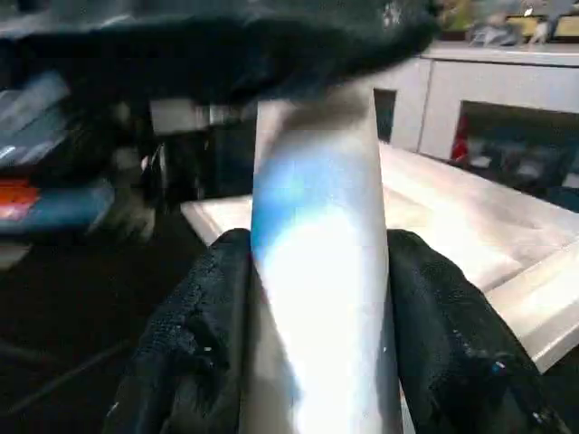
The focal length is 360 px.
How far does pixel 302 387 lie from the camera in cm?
7.8

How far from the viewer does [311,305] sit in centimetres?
8.4

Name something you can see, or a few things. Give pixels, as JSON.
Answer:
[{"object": "tube", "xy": [317, 271]}]
